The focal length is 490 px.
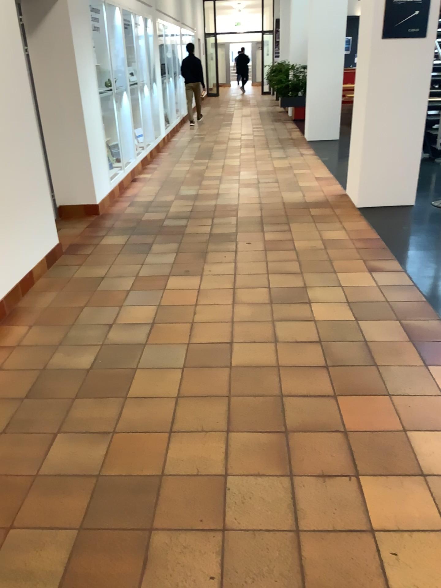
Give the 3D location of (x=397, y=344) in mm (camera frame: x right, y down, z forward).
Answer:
(990, 317, 2734)

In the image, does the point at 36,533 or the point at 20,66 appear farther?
the point at 20,66

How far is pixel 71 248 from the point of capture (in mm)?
4398

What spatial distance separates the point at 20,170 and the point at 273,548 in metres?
2.99

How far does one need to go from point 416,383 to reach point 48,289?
8.46 feet

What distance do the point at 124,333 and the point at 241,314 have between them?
74cm

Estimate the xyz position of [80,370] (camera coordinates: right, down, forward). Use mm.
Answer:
(-744, 440, 2627)

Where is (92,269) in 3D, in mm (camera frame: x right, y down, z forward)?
(-1027, -151, 3949)

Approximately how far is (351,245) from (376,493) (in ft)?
8.83

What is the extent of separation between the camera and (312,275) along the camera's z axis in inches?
143

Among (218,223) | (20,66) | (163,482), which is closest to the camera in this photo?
(163,482)

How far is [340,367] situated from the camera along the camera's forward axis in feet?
8.39

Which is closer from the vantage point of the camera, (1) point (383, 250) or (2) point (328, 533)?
(2) point (328, 533)

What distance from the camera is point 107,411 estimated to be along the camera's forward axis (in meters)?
2.30

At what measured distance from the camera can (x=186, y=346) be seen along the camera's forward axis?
2.81 metres

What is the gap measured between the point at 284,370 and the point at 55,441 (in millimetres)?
1163

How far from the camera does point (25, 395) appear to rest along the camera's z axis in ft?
8.00

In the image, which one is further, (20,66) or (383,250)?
(383,250)

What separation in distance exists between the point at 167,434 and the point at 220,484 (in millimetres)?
376

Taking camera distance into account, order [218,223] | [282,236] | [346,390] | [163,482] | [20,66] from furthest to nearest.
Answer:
[218,223], [282,236], [20,66], [346,390], [163,482]

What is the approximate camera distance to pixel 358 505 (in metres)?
1.76

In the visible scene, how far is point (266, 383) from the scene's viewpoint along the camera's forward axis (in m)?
2.46

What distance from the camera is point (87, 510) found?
1.78 metres
